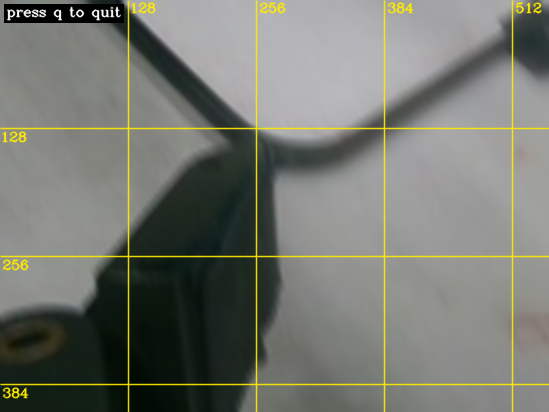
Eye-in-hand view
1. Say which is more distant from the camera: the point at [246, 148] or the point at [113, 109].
the point at [113, 109]
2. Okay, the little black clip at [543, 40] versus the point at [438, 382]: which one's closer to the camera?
the point at [438, 382]
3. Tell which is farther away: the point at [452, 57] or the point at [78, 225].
the point at [452, 57]
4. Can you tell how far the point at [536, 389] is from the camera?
~14.4cm
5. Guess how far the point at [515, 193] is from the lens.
~16.9cm
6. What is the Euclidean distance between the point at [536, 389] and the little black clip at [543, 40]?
~9.6cm
